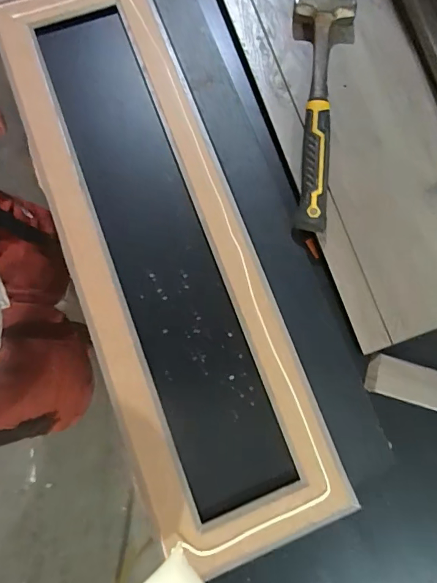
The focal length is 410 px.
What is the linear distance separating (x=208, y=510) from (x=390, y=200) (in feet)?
1.228

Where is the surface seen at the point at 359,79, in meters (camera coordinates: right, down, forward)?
(0.165, -0.247, 0.448)

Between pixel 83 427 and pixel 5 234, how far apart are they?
2.835 feet

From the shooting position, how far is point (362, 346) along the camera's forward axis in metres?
0.436

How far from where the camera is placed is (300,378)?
1.438 feet

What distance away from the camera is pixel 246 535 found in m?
0.421

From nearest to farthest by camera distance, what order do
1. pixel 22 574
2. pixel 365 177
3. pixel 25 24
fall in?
pixel 365 177 < pixel 25 24 < pixel 22 574

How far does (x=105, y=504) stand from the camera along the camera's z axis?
1.207 m

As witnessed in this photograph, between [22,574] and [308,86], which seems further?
[22,574]

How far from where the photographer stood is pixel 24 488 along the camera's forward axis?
1.249 meters

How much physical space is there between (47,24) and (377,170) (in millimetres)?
439

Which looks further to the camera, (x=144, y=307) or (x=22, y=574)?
(x=22, y=574)

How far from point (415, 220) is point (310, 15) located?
0.865 feet

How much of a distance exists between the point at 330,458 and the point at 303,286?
17.8cm

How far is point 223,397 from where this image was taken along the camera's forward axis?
44.7cm

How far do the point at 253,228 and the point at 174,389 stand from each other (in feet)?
0.639

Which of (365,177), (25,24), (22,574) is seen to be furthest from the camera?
(22,574)

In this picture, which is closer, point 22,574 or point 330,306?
point 330,306

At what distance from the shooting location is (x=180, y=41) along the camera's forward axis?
47.2 cm

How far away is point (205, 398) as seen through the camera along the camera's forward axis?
17.62 inches

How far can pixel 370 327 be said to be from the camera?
0.436 metres

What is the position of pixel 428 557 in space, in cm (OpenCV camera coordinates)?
(20.9, 26.0, 42.0)

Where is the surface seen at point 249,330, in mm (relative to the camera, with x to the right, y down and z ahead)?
(35, 40, 447)
